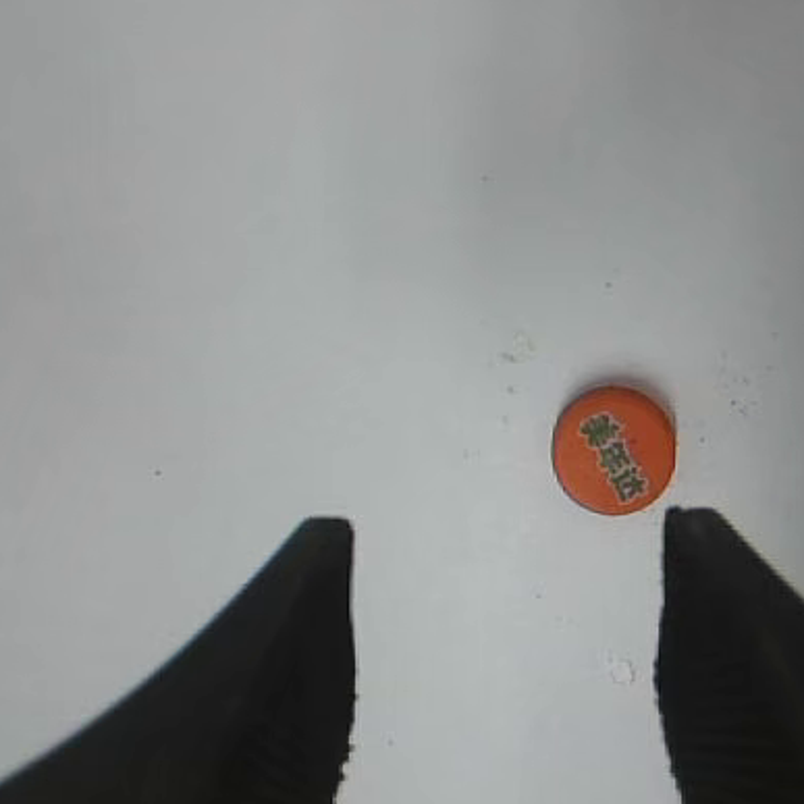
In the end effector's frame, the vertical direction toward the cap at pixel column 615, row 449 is down.
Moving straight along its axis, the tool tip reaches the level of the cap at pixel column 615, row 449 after 10.8 cm.
